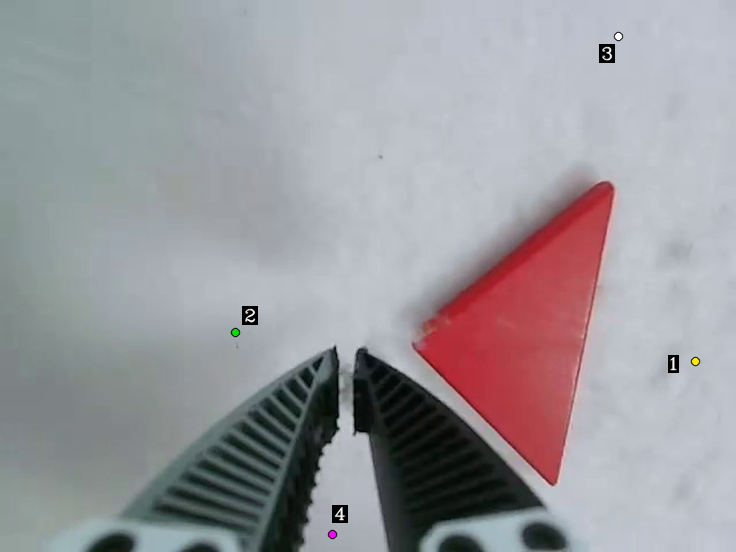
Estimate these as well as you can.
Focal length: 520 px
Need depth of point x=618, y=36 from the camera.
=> 12.6 centimetres.
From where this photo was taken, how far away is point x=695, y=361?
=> 15.5 centimetres.
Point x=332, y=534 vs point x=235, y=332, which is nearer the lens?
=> Point x=235, y=332.
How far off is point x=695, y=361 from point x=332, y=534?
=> 13.0 centimetres.
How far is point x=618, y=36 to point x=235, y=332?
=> 12.9 centimetres.
